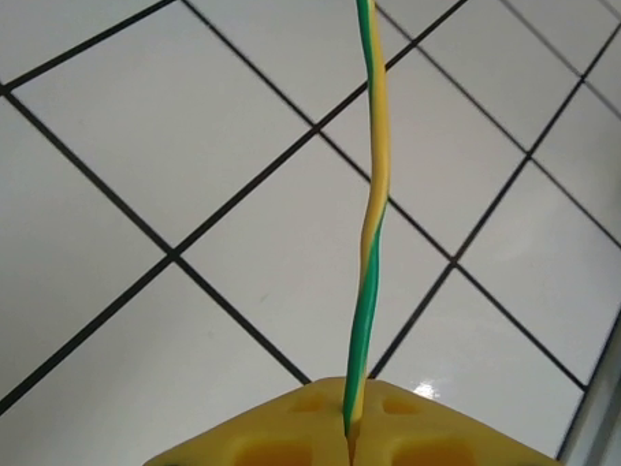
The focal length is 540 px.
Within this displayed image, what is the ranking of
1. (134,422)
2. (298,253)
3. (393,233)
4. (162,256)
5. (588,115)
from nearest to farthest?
(134,422), (162,256), (298,253), (393,233), (588,115)

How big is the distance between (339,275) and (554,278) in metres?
0.133

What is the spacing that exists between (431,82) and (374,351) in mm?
168

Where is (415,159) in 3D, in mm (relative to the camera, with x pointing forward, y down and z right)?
(296, -41, 58)

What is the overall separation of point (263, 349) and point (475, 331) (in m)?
0.110

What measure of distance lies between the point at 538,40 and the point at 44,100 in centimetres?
32.0

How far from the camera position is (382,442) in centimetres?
7.1

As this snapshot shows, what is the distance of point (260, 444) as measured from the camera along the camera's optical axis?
7.3 centimetres

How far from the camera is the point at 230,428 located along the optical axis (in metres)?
0.077

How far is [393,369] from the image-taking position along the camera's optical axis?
0.817 ft

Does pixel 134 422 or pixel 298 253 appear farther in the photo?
pixel 298 253

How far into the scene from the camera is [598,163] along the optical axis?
349 millimetres

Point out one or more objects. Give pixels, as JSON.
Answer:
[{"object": "yellow-green cable", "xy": [378, 155]}]

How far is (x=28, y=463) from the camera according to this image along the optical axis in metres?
0.193

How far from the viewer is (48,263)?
0.709 ft

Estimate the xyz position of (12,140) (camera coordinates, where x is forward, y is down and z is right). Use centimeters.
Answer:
(22.7, -3.8, -12.2)

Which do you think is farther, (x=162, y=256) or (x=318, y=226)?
(x=318, y=226)

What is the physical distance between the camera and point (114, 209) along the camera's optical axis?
0.232 metres
